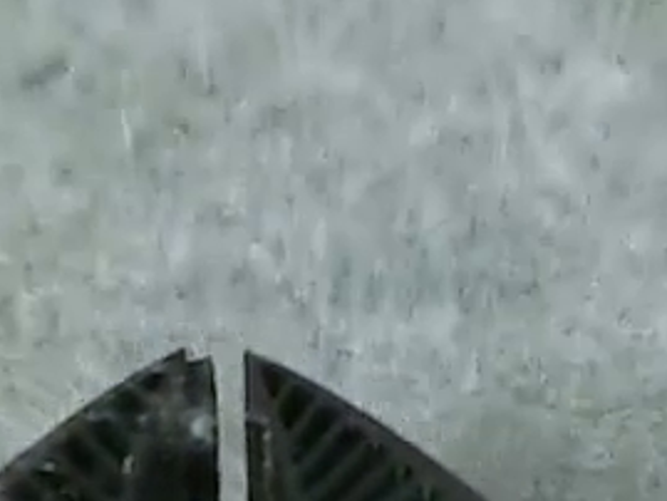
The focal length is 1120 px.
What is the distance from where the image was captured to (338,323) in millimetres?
182

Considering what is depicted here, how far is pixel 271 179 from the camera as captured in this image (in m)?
0.191

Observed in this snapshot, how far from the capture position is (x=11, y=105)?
195 millimetres

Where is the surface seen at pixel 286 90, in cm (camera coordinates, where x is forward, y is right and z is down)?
(19.8, -0.8, -2.8)

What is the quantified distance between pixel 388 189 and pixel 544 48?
41 mm

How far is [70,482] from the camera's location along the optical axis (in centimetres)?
10.9

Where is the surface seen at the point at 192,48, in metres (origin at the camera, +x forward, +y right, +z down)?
(0.202, -0.025, -0.036)

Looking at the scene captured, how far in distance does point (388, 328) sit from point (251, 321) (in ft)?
0.072

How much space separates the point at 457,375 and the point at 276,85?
0.061 metres

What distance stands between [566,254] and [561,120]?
0.083 ft

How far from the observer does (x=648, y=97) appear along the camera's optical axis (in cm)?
20.0

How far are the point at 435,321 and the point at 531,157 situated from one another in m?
0.035

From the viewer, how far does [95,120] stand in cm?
19.5

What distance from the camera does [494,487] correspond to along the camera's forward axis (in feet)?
0.567

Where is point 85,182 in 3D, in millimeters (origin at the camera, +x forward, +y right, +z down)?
(190, -42, -12)

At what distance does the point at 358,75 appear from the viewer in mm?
200

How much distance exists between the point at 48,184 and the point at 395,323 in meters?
0.063

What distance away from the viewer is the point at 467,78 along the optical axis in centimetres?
20.0
